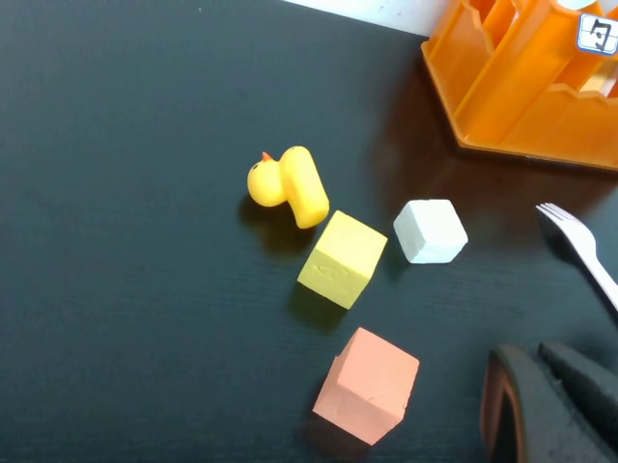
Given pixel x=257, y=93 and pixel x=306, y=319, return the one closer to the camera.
Pixel x=306, y=319

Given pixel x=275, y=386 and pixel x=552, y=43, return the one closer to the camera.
Pixel x=275, y=386

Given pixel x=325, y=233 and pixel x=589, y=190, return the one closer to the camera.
Pixel x=325, y=233

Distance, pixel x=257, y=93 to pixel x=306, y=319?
0.201 m

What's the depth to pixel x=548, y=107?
0.466 m

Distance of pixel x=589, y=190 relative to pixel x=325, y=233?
0.307 m

